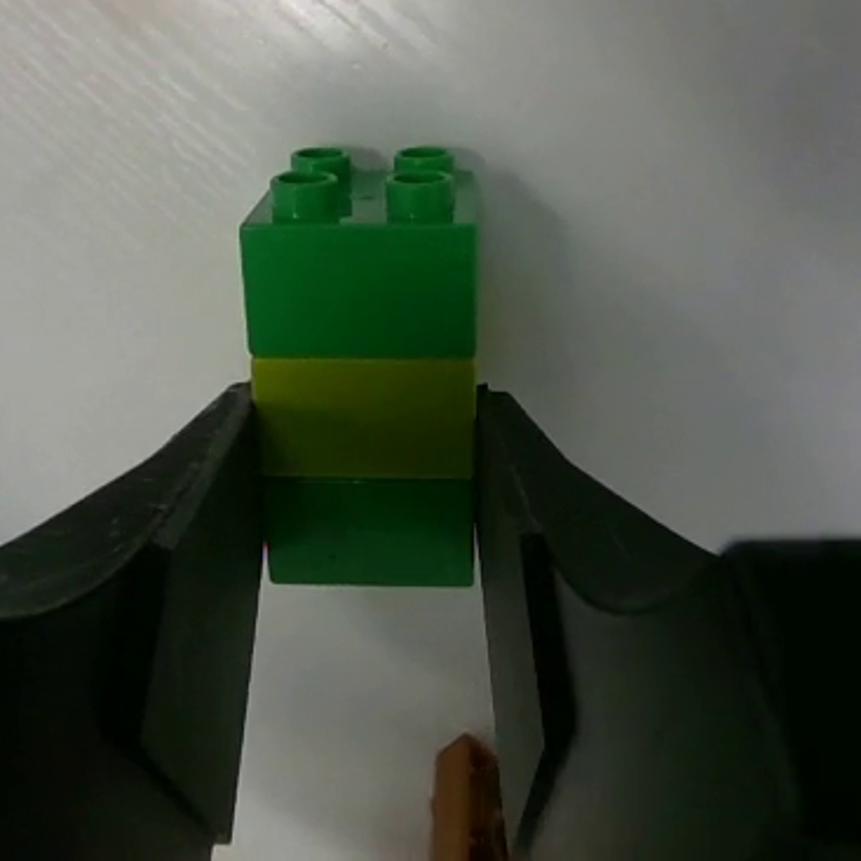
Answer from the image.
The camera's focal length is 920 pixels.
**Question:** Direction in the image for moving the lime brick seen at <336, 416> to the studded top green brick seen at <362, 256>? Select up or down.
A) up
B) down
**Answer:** A

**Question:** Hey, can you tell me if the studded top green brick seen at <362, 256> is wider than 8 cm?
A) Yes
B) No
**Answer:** B

